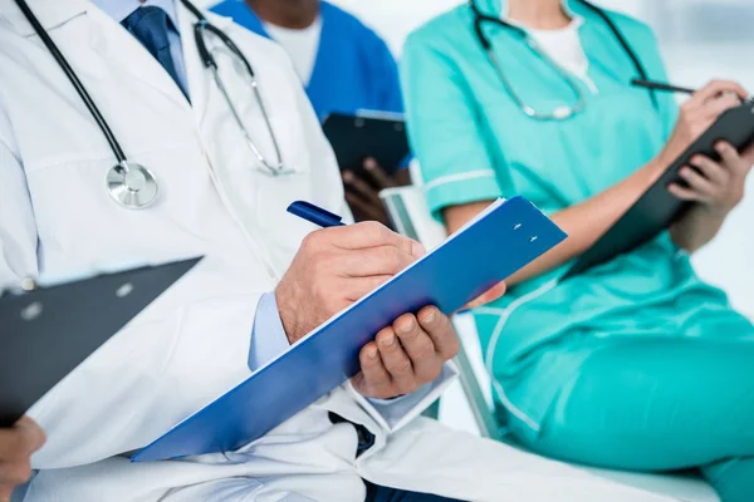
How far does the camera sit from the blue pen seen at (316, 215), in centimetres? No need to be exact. approx. 93 cm
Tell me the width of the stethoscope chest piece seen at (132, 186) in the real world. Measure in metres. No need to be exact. approx. 0.05 m
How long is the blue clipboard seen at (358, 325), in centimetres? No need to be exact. approx. 36 cm
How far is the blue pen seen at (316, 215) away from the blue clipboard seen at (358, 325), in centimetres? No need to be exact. approx. 10 cm
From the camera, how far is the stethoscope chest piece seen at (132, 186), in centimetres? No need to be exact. approx. 99 cm
